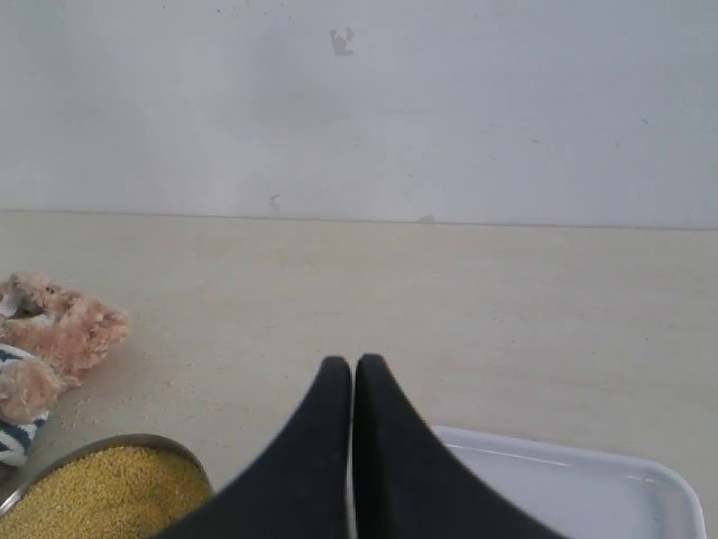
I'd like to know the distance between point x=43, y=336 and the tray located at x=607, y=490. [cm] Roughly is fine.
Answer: 50 cm
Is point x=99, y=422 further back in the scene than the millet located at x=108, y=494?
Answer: yes
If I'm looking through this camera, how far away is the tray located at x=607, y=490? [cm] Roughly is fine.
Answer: 38 cm
